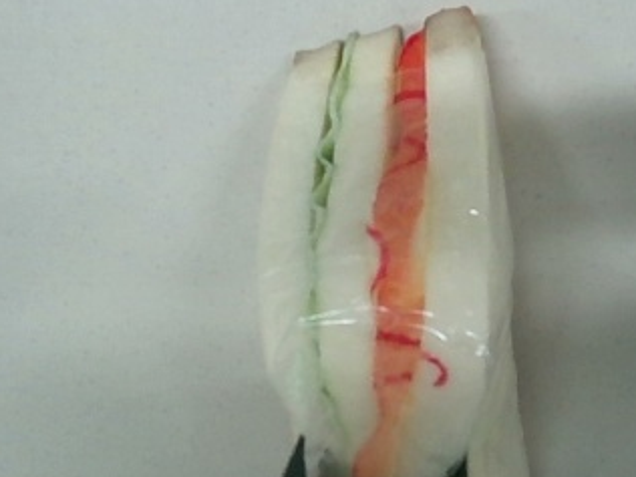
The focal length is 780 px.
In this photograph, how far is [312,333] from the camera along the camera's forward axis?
0.457 ft

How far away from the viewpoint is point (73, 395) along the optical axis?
0.242 metres

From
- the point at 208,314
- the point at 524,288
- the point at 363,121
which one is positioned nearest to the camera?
the point at 363,121

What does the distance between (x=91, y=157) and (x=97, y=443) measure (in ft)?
0.284

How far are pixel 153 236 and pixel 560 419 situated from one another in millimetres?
122

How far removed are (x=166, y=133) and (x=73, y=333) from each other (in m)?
0.066

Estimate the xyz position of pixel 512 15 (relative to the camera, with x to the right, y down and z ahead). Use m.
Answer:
(0.047, -0.054, 0.182)

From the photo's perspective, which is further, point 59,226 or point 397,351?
point 59,226

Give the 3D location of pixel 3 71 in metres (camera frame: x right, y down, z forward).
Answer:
(-0.080, -0.043, 0.216)

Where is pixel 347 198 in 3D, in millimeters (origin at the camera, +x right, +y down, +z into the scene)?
(6, -8, 154)

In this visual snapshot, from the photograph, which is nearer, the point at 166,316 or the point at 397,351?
the point at 397,351

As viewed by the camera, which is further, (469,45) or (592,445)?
(592,445)

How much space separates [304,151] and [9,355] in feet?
0.409

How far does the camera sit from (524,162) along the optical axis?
19.1 cm

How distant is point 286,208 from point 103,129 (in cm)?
7.8

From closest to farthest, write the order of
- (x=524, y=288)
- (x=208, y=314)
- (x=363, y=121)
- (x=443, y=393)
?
(x=443, y=393)
(x=363, y=121)
(x=524, y=288)
(x=208, y=314)

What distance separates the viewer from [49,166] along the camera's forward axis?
221 mm

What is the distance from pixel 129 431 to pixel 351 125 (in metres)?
0.126

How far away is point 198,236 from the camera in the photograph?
218 millimetres

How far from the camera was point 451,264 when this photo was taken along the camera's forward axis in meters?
0.139

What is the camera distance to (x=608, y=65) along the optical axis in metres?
0.180

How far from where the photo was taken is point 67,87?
0.213 m

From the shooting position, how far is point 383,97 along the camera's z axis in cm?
16.9
